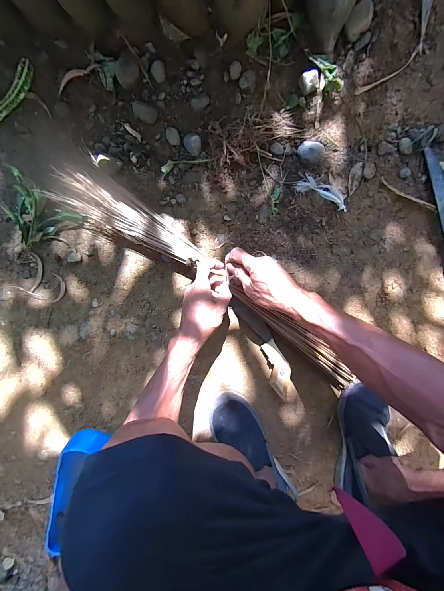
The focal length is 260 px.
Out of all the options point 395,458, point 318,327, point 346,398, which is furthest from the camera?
point 346,398

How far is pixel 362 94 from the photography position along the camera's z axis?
20.80 inches

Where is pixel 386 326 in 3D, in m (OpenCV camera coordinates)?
(0.360, 0.067, 0.559)

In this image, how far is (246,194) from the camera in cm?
57.2

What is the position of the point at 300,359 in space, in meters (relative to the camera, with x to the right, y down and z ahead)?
(0.174, 0.143, 0.565)

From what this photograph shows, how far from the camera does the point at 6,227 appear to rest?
1.917 feet

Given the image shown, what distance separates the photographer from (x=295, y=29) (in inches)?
19.13

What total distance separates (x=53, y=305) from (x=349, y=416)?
700 mm

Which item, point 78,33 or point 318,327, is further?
point 78,33

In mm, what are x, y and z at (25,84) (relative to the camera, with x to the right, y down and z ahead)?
(-396, -426, 514)

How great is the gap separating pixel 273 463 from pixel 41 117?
0.87 metres

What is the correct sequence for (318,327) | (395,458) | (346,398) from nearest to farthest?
(318,327) → (395,458) → (346,398)

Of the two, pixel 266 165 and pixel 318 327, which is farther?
pixel 266 165

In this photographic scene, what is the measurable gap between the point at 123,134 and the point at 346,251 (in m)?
0.55

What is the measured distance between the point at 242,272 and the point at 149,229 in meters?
0.23

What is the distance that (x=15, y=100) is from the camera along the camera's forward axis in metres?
0.52

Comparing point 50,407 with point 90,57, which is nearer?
point 90,57

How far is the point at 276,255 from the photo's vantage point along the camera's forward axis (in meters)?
0.58

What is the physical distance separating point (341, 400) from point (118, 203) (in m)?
0.63

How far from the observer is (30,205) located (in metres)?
0.57

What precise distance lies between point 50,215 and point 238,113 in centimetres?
46.9

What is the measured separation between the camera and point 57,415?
59.6cm

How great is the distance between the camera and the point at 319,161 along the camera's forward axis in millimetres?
556
